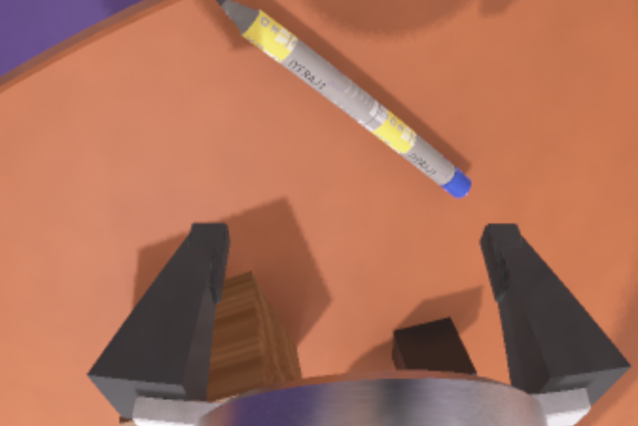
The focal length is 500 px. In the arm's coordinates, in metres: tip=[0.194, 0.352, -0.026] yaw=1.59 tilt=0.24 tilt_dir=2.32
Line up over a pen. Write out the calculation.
Pen: pixel (343, 93)
Going straight down, the gripper lands at: (319, 130)
Error right in the picture ≈ 0.006 m
Error up in the picture ≈ 0.019 m
Picture right, in the arm's axes = (cos(yaw), sin(yaw)) = (cos(1.59), sin(1.59)) = (-0.019, 1.000)
Picture up, in the arm's axes = (-sin(yaw), cos(yaw)) = (-1.000, -0.019)
Move = error right × picture right + error up × picture up = 0.006 × (-0.019, 1.000) + 0.019 × (-1.000, -0.019) = (-0.019, 0.006) m
Target = tip + move = (0.194, 0.352) + (-0.019, 0.006) = (0.175, 0.358) m
Distance to move = √((-0.019)² + 0.006²) = 0.01992 m
Lined up before moving (within 0.02 m)? 0.01992 < 0.02, so yes
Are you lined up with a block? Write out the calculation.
Block: pixel (430, 349)
Going straight down, the gripper lands at: (319, 130)
Error right in the picture ≈ 0.056 m
Error up in the picture ≈ -0.119 m
Picture right, in the arm's axes = (cos(yaw), sin(yaw)) = (cos(1.59), sin(1.59)) = (-0.019, 1.000)
Picture up, in the arm's axes = (-sin(yaw), cos(yaw)) = (-1.000, -0.019)
Move = error right × picture right + error up × picture up = 0.056 × (-0.019, 1.000) + (-0.119) × (-1.000, -0.019) = (0.118, 0.058) m
Target = tip + move = (0.194, 0.352) + (0.118, 0.058) = (0.312, 0.410) m
Distance to move = √(0.118² + 0.058²) = 0.131 m
Lined up (within 0.02 m)? 0.131 ≥ 0.02, so no
